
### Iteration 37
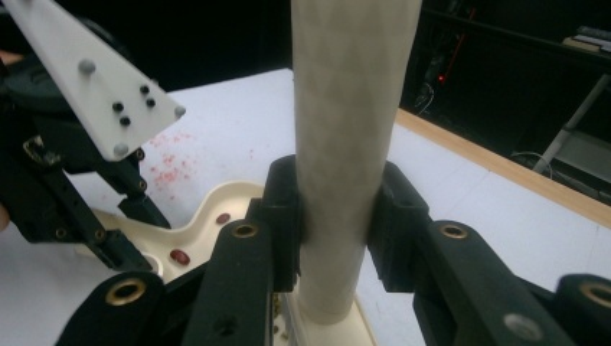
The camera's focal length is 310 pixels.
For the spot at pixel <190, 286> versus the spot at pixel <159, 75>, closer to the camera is the spot at pixel <190, 286>.
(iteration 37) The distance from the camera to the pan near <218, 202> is 28 centimeters.

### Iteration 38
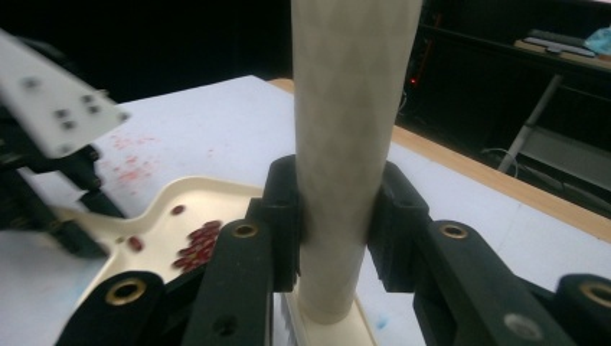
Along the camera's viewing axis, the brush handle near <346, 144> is 7 centimeters out.
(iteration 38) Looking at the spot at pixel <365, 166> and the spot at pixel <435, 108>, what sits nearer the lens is the spot at pixel <365, 166>.
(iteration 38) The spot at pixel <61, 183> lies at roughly 31 centimeters from the camera.
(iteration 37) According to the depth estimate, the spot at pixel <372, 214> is 9 centimeters from the camera.
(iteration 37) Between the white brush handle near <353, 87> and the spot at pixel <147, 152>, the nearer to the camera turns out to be the white brush handle near <353, 87>.
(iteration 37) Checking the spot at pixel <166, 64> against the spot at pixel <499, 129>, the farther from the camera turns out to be the spot at pixel <499, 129>.
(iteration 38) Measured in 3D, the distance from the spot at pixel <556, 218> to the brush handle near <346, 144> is 46 centimeters.
